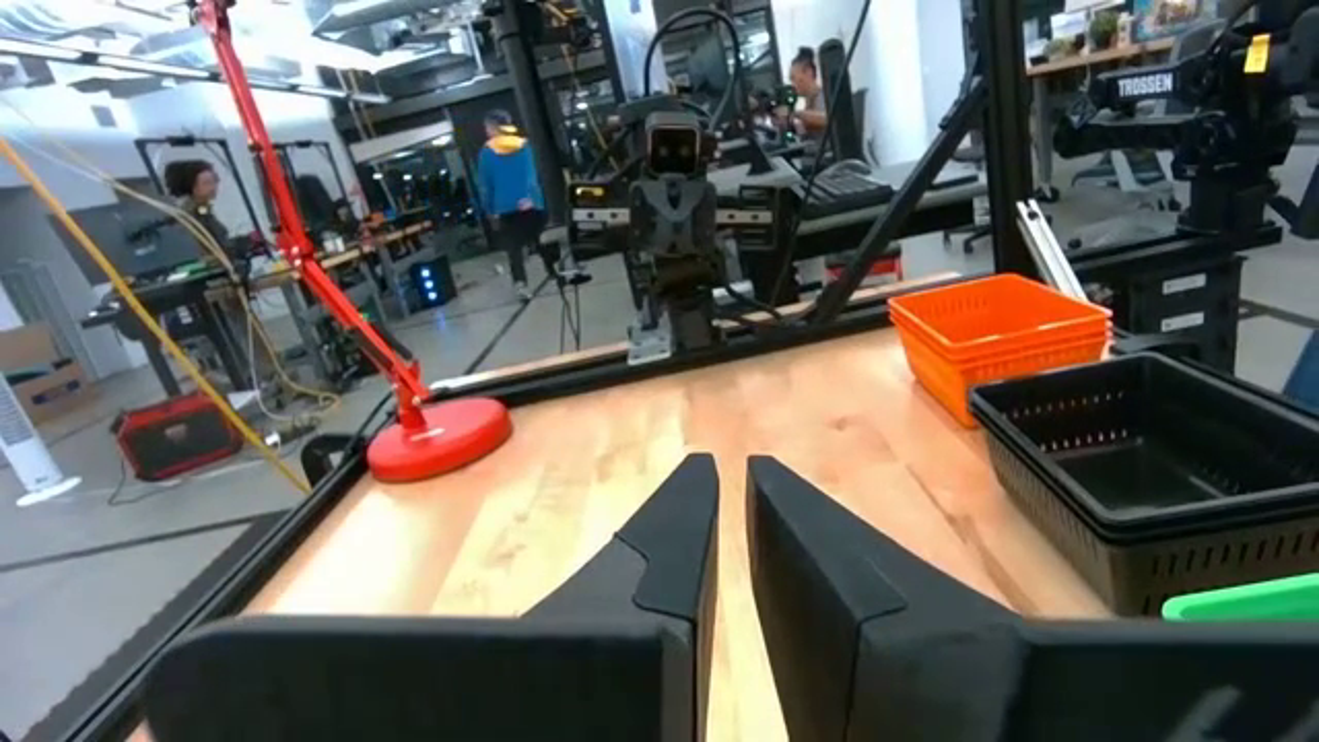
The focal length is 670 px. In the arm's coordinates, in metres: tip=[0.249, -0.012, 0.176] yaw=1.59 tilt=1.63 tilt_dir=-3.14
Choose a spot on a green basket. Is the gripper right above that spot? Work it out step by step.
Green basket: pixel (1280, 598)
Going straight down, the gripper lands: below the image
Offset right in the image ≈ 0.165 m
Offset up in the image ≈ 0.085 m
Image right, in the arm's axes = (cos(yaw), sin(yaw)) = (cos(1.59), sin(1.59)) = (-0.019, 1.000)
Image up, in the arm's axes = (-sin(yaw), cos(yaw)) = (-1.000, -0.019)
Move = offset right * image right + offset up * image up = 0.165 * (-0.019, 1.000) + 0.085 * (-1.000, -0.019) = (-0.088, 0.163) m
Goal = tip + move = (0.249, -0.012) + (-0.088, 0.163) = (0.161, 0.151) m
Distance to move = sqrt((-0.088)^2 + 0.163^2) = 0.185 m
Lined up (within 0.02 m)? 0.185 >= 0.02, so no
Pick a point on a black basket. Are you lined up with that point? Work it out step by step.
Black basket: pixel (1157, 464)
Going straight down, the gripper lands: below the image
Offset right in the image ≈ 0.249 m
Offset up in the image ≈ 0.263 m
Image right, in the arm's axes = (cos(yaw), sin(yaw)) = (cos(1.59), sin(1.59)) = (-0.019, 1.000)
Image up, in the arm's axes = (-sin(yaw), cos(yaw)) = (-1.000, -0.019)
Move = offset right * image right + offset up * image up = 0.249 * (-0.019, 1.000) + 0.263 * (-1.000, -0.019) = (-0.268, 0.244) m
Goal = tip + move = (0.249, -0.012) + (-0.268, 0.244) = (-0.019, 0.232) m
Distance to move = sqrt((-0.268)^2 + 0.244^2) = 0.362 m
Lined up (within 0.02 m)? 0.362 >= 0.02, so no
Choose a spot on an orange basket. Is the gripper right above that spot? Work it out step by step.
Orange basket: pixel (1015, 341)
Going straight down, the gripper lands: below the image
Offset right in the image ≈ 0.213 m
Offset up in the image ≈ 0.349 m
Image right, in the arm's axes = (cos(yaw), sin(yaw)) = (cos(1.59), sin(1.59)) = (-0.019, 1.000)
Image up, in the arm's axes = (-sin(yaw), cos(yaw)) = (-1.000, -0.019)
Move = offset right * image right + offset up * image up = 0.213 * (-0.019, 1.000) + 0.349 * (-1.000, -0.019) = (-0.353, 0.206) m
Goal = tip + move = (0.249, -0.012) + (-0.353, 0.206) = (-0.104, 0.194) m
Distance to move = sqrt((-0.353)^2 + 0.206^2) = 0.409 m
Lined up (within 0.02 m)? 0.409 >= 0.02, so no
